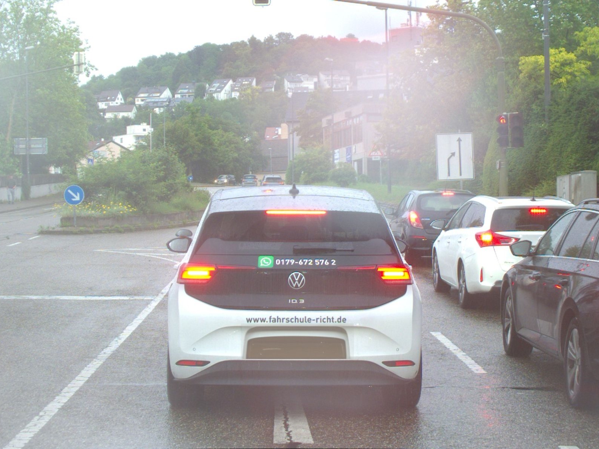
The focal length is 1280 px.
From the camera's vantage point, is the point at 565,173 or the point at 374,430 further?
the point at 565,173

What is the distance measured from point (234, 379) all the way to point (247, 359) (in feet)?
0.55

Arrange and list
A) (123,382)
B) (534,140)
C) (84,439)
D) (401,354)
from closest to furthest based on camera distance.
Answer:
1. (84,439)
2. (401,354)
3. (123,382)
4. (534,140)

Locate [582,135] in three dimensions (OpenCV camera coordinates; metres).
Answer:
(7.15, -2.23, 32.46)

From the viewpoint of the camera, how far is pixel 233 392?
8310 mm

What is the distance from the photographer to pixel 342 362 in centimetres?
829

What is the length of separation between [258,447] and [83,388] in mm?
2212

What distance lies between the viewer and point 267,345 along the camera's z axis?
819 centimetres

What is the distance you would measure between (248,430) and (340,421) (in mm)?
612

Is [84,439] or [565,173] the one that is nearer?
[84,439]

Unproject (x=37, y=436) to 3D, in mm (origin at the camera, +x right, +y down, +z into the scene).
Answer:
(-1641, 1316, 8016)

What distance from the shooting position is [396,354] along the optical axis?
27.4 feet

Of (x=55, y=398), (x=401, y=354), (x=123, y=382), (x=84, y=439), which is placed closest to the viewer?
(x=84, y=439)

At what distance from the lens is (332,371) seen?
8294 mm

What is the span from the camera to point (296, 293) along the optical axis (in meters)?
8.35

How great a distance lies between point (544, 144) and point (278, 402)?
2757cm

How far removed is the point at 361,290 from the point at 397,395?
739 mm

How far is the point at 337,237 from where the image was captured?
8329 millimetres

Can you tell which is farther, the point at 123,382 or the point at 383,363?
the point at 123,382

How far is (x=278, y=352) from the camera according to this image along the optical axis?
8350 millimetres

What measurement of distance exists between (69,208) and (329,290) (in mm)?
32428

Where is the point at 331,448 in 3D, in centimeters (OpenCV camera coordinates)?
(19, 137, 793)

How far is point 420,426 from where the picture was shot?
835cm
